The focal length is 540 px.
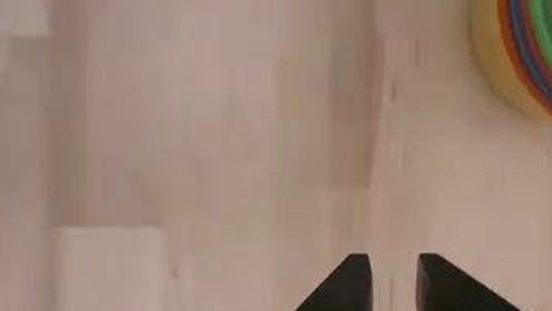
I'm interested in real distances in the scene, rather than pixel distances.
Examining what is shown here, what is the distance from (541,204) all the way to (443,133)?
0.212 ft

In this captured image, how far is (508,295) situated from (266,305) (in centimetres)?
12.2

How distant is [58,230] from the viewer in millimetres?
240

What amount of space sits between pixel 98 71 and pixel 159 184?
0.174 feet

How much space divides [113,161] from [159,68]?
0.04 metres

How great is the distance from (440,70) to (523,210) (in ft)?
0.27

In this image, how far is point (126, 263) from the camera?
0.24 metres

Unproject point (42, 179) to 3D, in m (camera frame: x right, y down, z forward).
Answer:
(-0.096, 0.010, 0.238)

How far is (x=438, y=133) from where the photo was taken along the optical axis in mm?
250

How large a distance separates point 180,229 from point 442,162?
0.410 ft

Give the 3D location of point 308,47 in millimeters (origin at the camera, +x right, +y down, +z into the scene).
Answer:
(15, -48, 245)

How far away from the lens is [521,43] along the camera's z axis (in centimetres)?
19.6

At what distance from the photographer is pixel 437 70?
249 mm

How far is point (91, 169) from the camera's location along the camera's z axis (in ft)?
0.79

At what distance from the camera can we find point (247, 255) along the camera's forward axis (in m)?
0.25

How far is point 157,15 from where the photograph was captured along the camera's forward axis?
23.9 cm

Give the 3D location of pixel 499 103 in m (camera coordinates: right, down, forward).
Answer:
(0.110, -0.026, 0.252)

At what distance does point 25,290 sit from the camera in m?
0.24
